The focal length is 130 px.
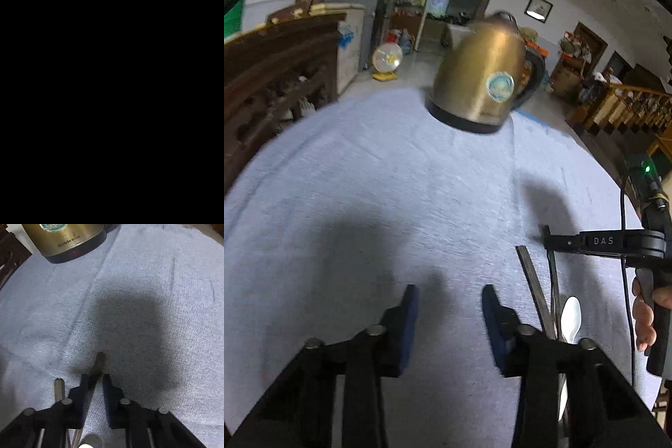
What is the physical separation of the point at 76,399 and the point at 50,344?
90 millimetres

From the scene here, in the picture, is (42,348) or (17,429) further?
(42,348)

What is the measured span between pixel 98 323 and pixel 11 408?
0.200m

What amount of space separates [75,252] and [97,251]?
0.041 m

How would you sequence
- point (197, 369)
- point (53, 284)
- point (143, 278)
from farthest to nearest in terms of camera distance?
point (53, 284) → point (143, 278) → point (197, 369)

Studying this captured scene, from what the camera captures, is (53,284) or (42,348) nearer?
(42,348)

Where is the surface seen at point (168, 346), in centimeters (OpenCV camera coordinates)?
(5.9, 1.0, 12.0)

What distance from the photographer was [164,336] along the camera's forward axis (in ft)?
0.406

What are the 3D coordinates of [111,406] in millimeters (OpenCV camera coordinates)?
(1, 49, 77)

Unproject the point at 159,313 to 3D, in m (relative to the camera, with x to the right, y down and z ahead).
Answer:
(0.054, -0.026, 0.133)

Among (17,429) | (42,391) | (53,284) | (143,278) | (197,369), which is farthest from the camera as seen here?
(53,284)

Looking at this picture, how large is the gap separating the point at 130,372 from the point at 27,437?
105mm

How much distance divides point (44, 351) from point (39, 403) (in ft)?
0.238

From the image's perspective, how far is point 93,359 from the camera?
13.1 cm

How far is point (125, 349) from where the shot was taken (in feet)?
0.422

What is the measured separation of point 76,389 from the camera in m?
0.102

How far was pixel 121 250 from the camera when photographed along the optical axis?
0.181m

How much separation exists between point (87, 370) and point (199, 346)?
0.127 meters

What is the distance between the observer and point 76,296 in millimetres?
165

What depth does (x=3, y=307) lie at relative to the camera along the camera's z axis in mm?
225

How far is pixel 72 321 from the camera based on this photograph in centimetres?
15.3

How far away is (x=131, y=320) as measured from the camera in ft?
0.451
